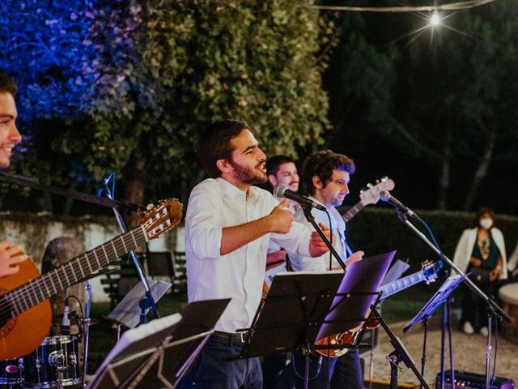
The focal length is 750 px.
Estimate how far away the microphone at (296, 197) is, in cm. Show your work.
Edge pixels: (274, 188), (326, 209)
True size across the view ≈ 34.6 cm
Apparent size = √((326 − 274)² + (209 − 188)²) = 56 px
Distance = focal length × true size ÷ apparent size = 750 × 34.6 ÷ 56 = 463.4 cm
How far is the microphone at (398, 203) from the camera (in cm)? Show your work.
Edge pixels: (382, 193), (416, 218)
True size across the view ≈ 34.2 cm
Apparent size = √((416 − 382)² + (218 − 193)²) = 42 px
Distance = focal length × true size ÷ apparent size = 750 × 34.2 ÷ 42 = 610.7 cm
